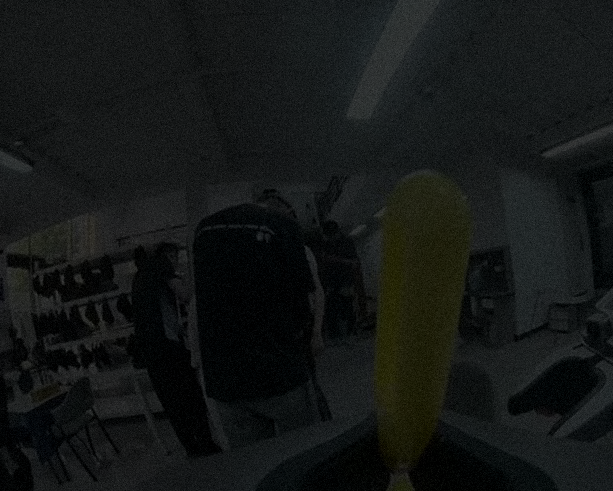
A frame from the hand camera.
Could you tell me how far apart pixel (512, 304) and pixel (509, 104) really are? 2.48 m
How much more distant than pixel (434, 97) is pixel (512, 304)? 0.44 m
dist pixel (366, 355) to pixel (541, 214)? 3.36 m
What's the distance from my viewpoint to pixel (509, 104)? 1.99 m
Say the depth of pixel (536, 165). 2.62 m
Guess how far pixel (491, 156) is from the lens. 2.63 m
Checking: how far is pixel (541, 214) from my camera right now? 2.48 m
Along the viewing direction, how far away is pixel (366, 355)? 2.97 m
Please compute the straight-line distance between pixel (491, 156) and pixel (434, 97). 1.59 m
